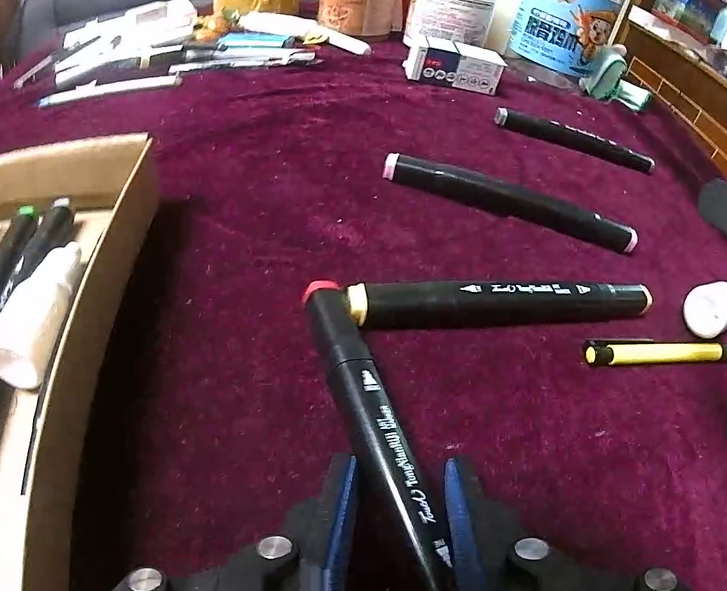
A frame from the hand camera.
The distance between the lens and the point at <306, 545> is 75 millimetres.
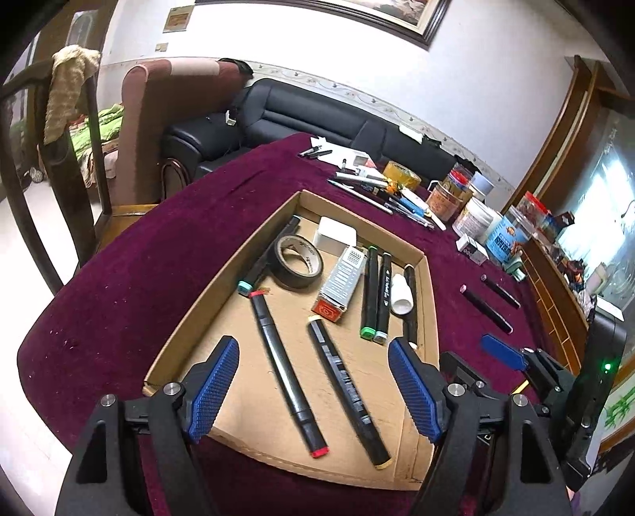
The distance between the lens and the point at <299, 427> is 152 millimetres.
